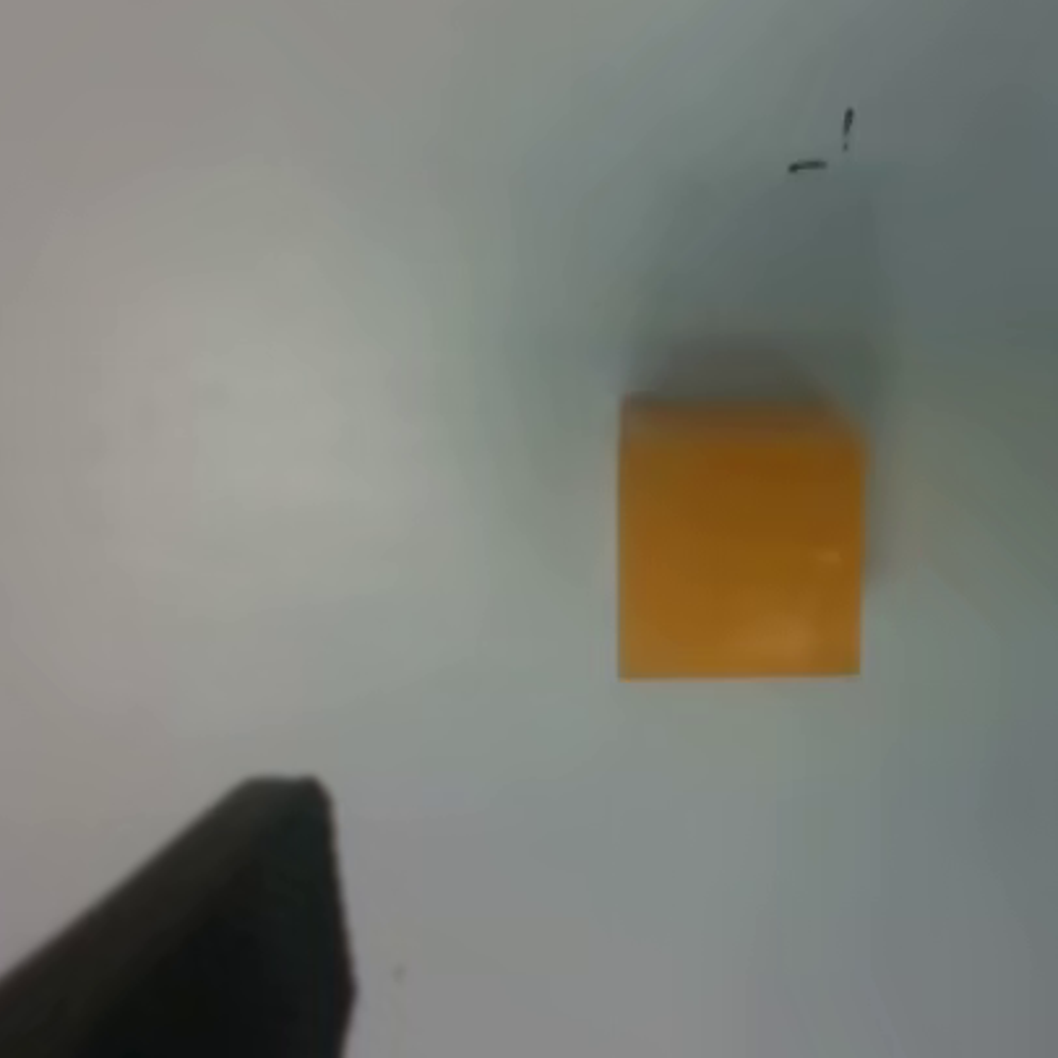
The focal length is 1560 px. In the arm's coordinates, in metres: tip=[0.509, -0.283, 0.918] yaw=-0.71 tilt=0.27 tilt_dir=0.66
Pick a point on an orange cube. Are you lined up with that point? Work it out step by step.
Orange cube: at (736, 540)
Spot straight below the gripper: (733, 532)
Offset right in the picture ≈ 0.001 m
Offset up in the picture ≈ -0.001 m
Picture right, in the arm's axes = (cos(yaw), sin(yaw)) = (cos(-0.71), sin(-0.71)) = (0.758, -0.652)
Picture up, in the arm's axes = (-sin(yaw), cos(yaw)) = (0.652, 0.758)
Move = offset right × picture right + offset up × picture up = 0.001 × (0.758, -0.652) + (-0.001) × (0.652, 0.758) = (0.000, -0.001) m
Target = tip + move = (0.509, -0.283) + (0.000, -0.001) = (0.509, -0.284) m
Distance to move = √(0.000² + (-0.001)²) = 0.001 m
Lined up (within 0.02 m)? 0.001 < 0.02, so yes
